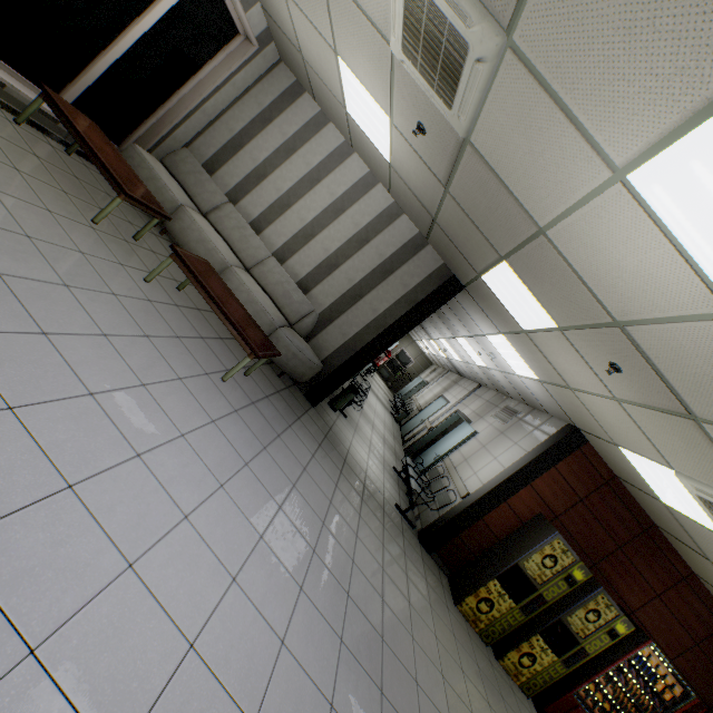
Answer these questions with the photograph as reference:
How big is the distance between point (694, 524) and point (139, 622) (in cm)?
600

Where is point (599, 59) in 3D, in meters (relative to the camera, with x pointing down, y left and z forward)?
(-1.39, -1.14, 1.67)

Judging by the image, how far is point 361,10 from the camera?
121 inches

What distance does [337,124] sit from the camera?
584 cm

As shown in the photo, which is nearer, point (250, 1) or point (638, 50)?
point (638, 50)

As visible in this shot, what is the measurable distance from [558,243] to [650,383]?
60.2 inches

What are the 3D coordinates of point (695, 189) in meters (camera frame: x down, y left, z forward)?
(-0.79, -1.62, 1.70)

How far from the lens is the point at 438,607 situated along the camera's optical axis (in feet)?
16.0

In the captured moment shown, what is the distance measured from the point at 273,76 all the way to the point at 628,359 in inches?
269

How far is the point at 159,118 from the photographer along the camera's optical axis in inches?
225

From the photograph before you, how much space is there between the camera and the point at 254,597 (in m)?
2.31

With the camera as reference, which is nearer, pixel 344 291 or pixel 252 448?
pixel 252 448

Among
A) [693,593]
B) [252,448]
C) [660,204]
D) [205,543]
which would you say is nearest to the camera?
[660,204]

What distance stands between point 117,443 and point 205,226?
4339 millimetres

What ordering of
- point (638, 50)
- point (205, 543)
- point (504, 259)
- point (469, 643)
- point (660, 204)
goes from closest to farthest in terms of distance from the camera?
point (638, 50)
point (660, 204)
point (205, 543)
point (504, 259)
point (469, 643)

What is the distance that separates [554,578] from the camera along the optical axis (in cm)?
531

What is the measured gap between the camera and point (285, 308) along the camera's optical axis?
602cm

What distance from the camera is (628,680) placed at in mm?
5387

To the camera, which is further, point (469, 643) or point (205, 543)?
point (469, 643)

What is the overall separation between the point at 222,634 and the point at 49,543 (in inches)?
39.7

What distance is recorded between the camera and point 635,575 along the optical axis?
5934 millimetres

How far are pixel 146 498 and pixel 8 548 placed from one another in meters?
0.72

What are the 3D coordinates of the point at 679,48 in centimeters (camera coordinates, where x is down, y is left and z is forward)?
(-120, -126, 139)
